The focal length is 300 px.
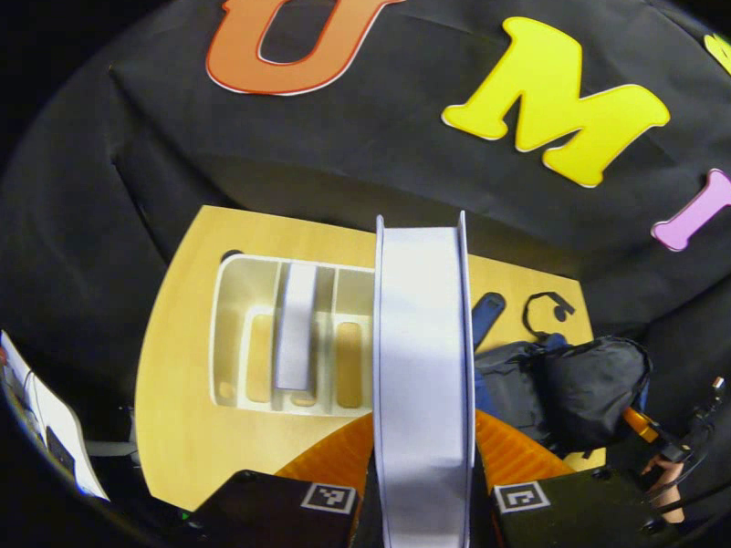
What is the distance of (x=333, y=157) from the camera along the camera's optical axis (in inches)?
18.32

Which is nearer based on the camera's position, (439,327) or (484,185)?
(439,327)

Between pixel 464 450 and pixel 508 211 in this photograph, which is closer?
pixel 464 450

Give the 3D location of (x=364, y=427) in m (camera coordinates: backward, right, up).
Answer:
(-0.114, -0.004, -0.077)

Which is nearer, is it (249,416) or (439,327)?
(439,327)

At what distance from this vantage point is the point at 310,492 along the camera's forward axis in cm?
5.8

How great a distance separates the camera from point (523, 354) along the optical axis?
1.629 ft

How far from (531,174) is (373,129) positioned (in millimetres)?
289

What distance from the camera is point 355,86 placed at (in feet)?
1.10

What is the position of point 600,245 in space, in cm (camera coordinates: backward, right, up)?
(-52.7, 56.0, 9.0)

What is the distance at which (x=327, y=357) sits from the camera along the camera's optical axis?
0.49 meters

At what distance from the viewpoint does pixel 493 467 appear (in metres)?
0.07

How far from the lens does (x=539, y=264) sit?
673 millimetres

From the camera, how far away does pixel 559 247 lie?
58.0 cm

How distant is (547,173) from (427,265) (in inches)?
18.32

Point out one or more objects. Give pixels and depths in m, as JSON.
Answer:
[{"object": "cream plastic bookshelf", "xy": [248, 332], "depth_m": 0.504}, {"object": "thick white-paged book", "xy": [422, 368], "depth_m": 0.099}]

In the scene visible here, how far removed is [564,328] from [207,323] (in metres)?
0.85

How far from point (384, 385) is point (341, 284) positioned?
0.33 metres
